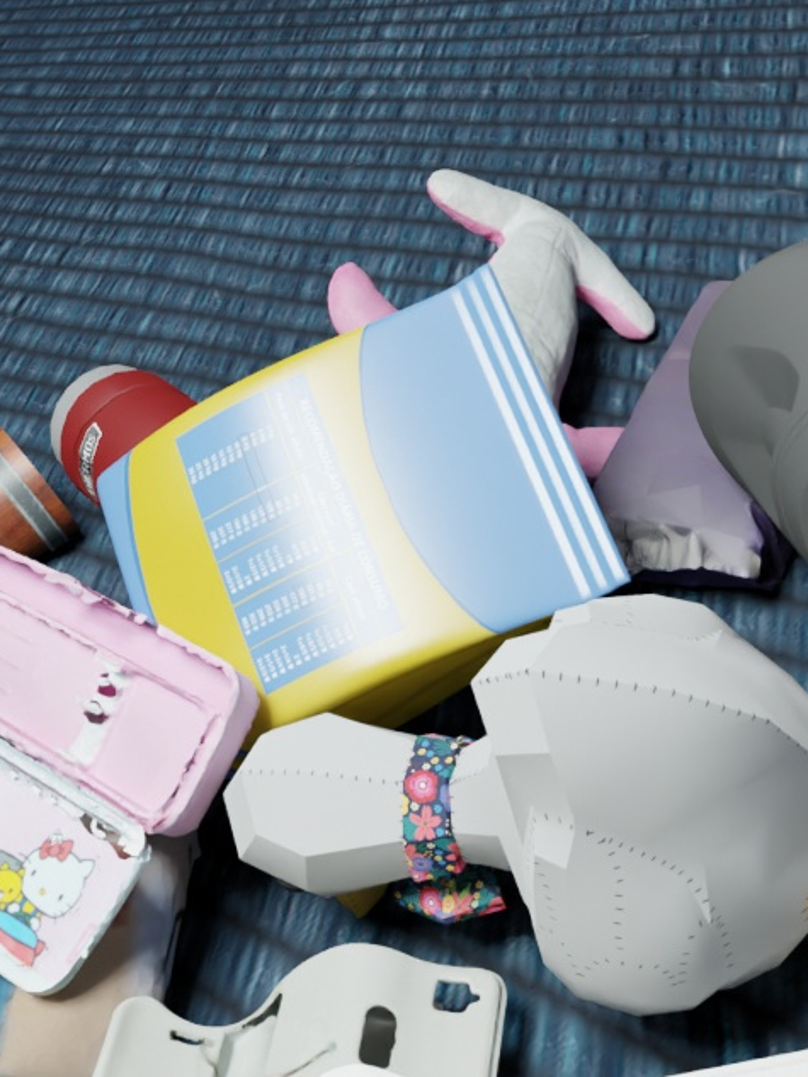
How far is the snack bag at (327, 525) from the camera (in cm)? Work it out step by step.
Edge pixels: (129, 603), (555, 405)
True size ≈ 20.6 cm
Size in the image = sqrt((555 - 129)^2 + (603 - 405)^2) = 470 px
Focal length ≈ 1560 px
Distance = focal length * true size / size in the image = 1560 * 20.6 / 470 = 68.4 cm
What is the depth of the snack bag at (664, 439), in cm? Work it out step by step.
Edge pixels: (702, 288), (776, 593)
True size ≈ 15.3 cm
Size in the image = sqrt((776 - 702)^2 + (593 - 288)^2) = 314 px
Distance = focal length * true size / size in the image = 1560 * 15.3 / 314 = 76.0 cm
